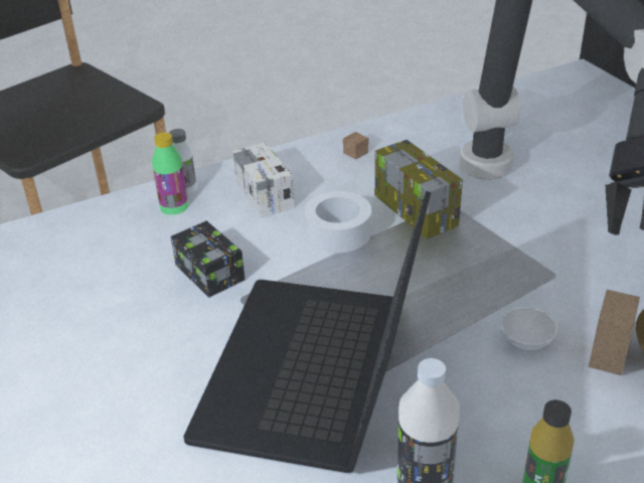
- From this vantage point, how far off is the cube located at [355, 145]?
A) 1.67m
B) 0.92m
C) 0.51m
- A
- From the camera's point of view, how much farther is the bottle located at [169, 176] than the box located at [614, 332]?
A) 0.34m
B) 0.65m
C) 1.24m
D) 0.18m
- A
- The spot at pixel [329, 378] or the spot at pixel [379, 192], which one's closer?
A) the spot at pixel [329, 378]
B) the spot at pixel [379, 192]
- A
- The spot at pixel [555, 335] — depth?
A) 1.24m
B) 5.98m
C) 0.56m
D) 2.72m
- A
